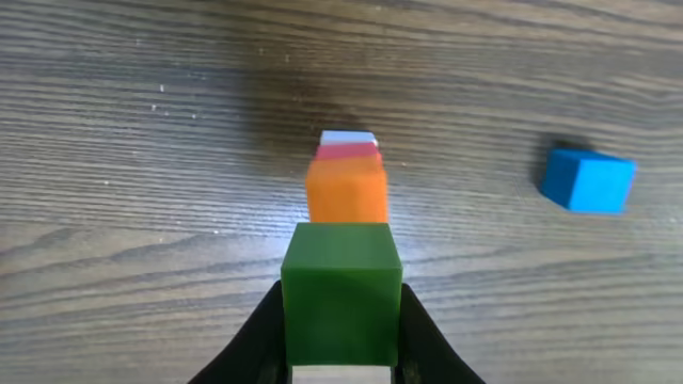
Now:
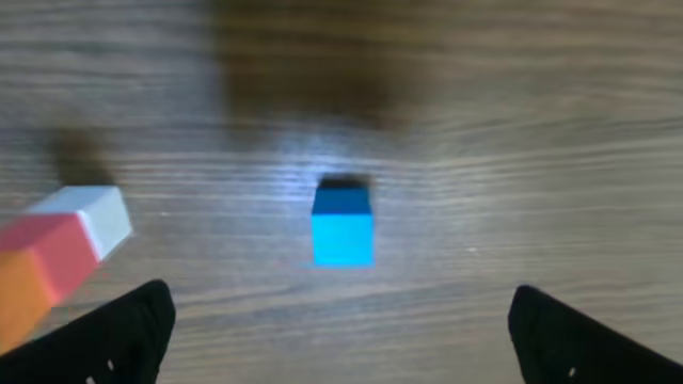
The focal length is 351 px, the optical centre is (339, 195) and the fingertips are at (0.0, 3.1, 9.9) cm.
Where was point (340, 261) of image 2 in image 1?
[592, 208]
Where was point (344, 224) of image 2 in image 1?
[606, 172]
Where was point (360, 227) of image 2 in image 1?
[617, 177]
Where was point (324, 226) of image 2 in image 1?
[588, 172]
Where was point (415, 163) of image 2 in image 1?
[644, 130]
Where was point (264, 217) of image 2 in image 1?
[495, 174]
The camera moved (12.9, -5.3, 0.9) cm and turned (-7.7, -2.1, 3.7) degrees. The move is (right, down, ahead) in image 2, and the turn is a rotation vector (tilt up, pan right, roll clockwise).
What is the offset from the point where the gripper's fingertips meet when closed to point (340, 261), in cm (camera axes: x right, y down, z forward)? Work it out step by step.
Same point in image 1: (592, 208)
Lens distortion: small
Corrected for the turn = (592, 208) rotated by (7.7, 2.1, -3.7) degrees = (613, 143)
Shift in x = 613 - 340 = 273 px
Pixels from centre = 613 - 339 = 274 px
Depth = (focal length * move right - pixels from centre * move ahead) / shift = (351 * 12.9 - 274 * 0.9) / 273 = (4527.9 - 246.6) / 273 = 4281.3 / 273 = 15.7 cm
Right of the camera = (x - centre x) * depth / focal length = (340 - 339) * 15.7 / 351 = 0.0 cm
Down from the camera = (y - centre y) * depth / focal length = (261 - 195) * 15.7 / 351 = 3.0 cm
From the fingertips = (right, down, depth) - fingertips = (0.0, 3.0, 15.7) - (0.0, 3.1, 9.9) = (0.0, -0.1, 5.8) cm
Between the fingers? no
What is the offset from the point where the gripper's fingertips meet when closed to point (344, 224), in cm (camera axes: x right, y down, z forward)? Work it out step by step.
Same point in image 1: (606, 172)
Lens distortion: small
Corrected for the turn = (606, 172) rotated by (7.7, 2.1, -3.7) degrees = (629, 104)
Shift in x = 629 - 344 = 285 px
Pixels from centre = 629 - 339 = 290 px
Depth = (focal length * move right - pixels from centre * move ahead) / shift = (351 * 12.9 - 290 * 0.9) / 285 = (4527.9 - 261) / 285 = 4266.9 / 285 = 15.0 cm
Right of the camera = (x - centre x) * depth / focal length = (344 - 339) * 15.0 / 351 = 0.2 cm
Down from the camera = (y - centre y) * depth / focal length = (224 - 195) * 15.0 / 351 = 1.2 cm
From the fingertips = (right, down, depth) - fingertips = (0.2, 1.2, 15.0) - (0.0, 3.1, 9.9) = (0.2, -1.9, 5.1) cm
Between the fingers? no
